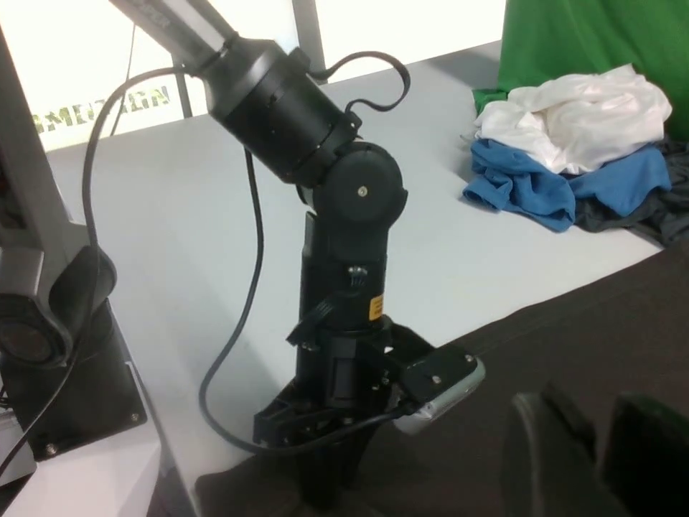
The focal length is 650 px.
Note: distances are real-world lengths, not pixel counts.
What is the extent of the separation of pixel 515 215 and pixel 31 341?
502 mm

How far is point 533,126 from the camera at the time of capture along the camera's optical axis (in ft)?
2.442

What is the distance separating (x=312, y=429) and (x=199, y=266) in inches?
12.31

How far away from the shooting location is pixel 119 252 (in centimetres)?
68.4

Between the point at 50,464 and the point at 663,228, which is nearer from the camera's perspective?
the point at 50,464

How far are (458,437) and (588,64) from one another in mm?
537

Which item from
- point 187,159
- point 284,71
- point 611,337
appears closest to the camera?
point 284,71

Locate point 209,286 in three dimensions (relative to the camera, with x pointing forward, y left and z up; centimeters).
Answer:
(63.6, 13.3, -2.8)

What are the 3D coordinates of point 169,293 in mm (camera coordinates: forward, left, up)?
(631, 171, -34)

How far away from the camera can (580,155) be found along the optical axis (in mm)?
721

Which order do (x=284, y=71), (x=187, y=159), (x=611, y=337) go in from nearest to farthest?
(x=284, y=71), (x=611, y=337), (x=187, y=159)

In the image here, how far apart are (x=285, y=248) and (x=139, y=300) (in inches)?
6.14

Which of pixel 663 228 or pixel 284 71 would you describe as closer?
pixel 284 71

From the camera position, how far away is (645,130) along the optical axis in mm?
692

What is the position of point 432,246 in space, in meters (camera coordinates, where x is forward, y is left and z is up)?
(0.669, -0.090, 0.012)

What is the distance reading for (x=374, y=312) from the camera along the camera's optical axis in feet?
1.277

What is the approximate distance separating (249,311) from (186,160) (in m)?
0.309

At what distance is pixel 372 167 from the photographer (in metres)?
0.357

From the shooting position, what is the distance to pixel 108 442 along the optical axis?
45.0cm

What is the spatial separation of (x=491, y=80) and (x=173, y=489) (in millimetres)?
737

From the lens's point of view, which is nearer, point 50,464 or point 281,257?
point 50,464

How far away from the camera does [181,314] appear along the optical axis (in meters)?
0.608

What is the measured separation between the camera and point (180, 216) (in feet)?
2.395
